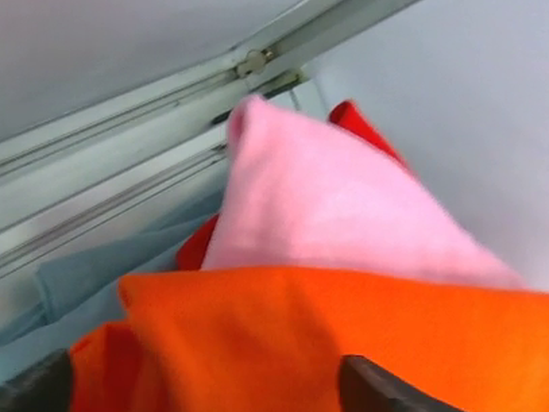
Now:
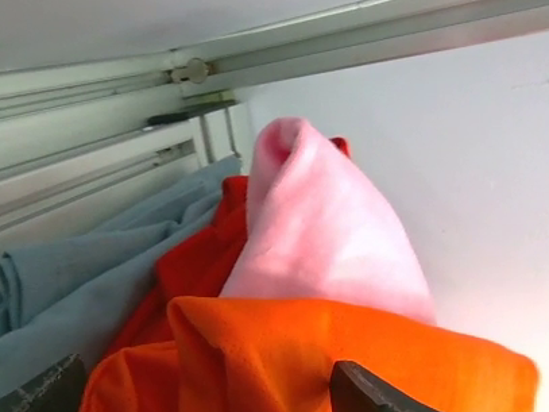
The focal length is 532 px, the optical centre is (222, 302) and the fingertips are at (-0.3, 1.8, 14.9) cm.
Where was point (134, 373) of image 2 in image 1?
[106, 347]
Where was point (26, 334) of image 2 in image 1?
[49, 330]
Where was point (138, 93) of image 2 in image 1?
[203, 98]
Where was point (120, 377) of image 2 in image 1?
[94, 352]
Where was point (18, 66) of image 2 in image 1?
[74, 108]
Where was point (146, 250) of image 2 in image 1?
[175, 244]
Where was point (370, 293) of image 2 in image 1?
[360, 253]
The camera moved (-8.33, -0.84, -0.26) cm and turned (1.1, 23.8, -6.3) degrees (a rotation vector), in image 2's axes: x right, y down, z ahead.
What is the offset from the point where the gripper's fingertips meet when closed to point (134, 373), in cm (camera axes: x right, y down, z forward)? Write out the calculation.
In image 1: (106, 347)
Lens distortion: small
With the camera's turn undone = (106, 347) rotated by (-1.1, -23.8, 6.3) degrees = (-172, 338)
Parallax in x = -172 - 134 = -306 px
Pixels from centre = -172 - 222 = -394 px
Depth = (focal length * move right - pixels from centre * move ahead) / parallax = (532 * (-8.33) - (-394) * (-0.26)) / (-306) = (-4431.56 - 102.44) / (-306) = -4534 / (-306) = 14.8 cm
Right of the camera = (x - centre x) * depth / focal length = (134 - 222) * 14.8 / 532 = -2.4 cm
Down from the camera = (y - centre y) * depth / focal length = (373 - 302) * 14.8 / 532 = 2.0 cm
From the fingertips = (right, down, depth) - fingertips = (-2.4, 2.0, 14.8) - (-0.3, 1.8, 14.9) = (-2.1, 0.2, -0.1) cm
Is that point where the fingertips would close? maybe
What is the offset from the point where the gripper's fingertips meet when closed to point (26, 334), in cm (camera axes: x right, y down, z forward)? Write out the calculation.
In image 1: (49, 330)
Lens distortion: small
With the camera's turn undone = (49, 330) rotated by (-1.1, -23.8, 6.3) degrees = (-257, 310)
Parallax in x = -257 - 26 = -283 px
Pixels from centre = -257 - 222 = -479 px
Depth = (focal length * move right - pixels from centre * move ahead) / parallax = (532 * (-8.33) - (-479) * (-0.26)) / (-283) = (-4431.56 - 124.54) / (-283) = -4556.1 / (-283) = 16.1 cm
Right of the camera = (x - centre x) * depth / focal length = (26 - 222) * 16.1 / 532 = -5.9 cm
Down from the camera = (y - centre y) * depth / focal length = (334 - 302) * 16.1 / 532 = 1.0 cm
From the fingertips = (right, down, depth) - fingertips = (-5.9, 1.0, 16.1) - (-0.3, 1.8, 14.9) = (-5.6, -0.8, 1.2) cm
Is that point where the fingertips would close? no
